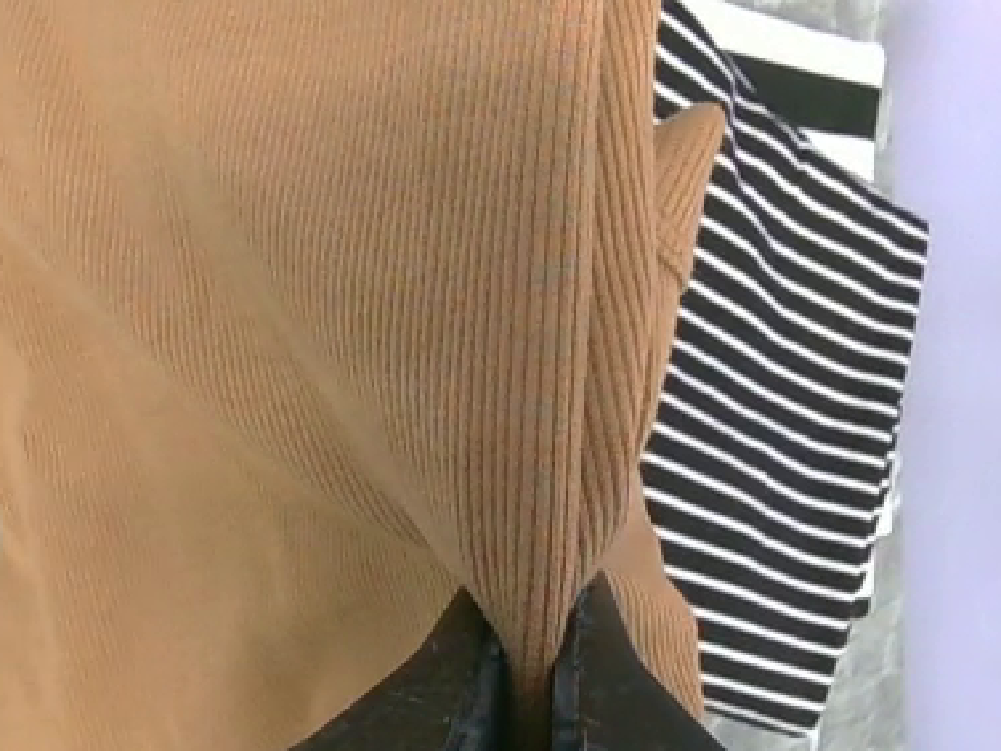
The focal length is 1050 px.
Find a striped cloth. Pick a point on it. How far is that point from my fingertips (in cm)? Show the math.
Where the fingertips would meet: pixel (538, 586), depth ~ 14.9 cm
Striped cloth: pixel (771, 449), depth ~ 33.5 cm
Ahead = object depth - fingertip depth = 33.5 - 14.9 = 18.6 cm
Right of the fingertips ~ 6.8 cm
Down from the fingertips ~ -2.1 cm
Straight-line distance = sqrt(ahead**2 + right**2 + down**2) = sqrt(18.6**2 + 6.8**2 + (-2.1)**2) = 19.9 cm
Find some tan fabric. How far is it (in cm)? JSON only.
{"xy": [269, 184], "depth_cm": 13.8}
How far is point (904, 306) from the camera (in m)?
0.37
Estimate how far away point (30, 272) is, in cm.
17.6
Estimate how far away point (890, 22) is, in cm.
44.9
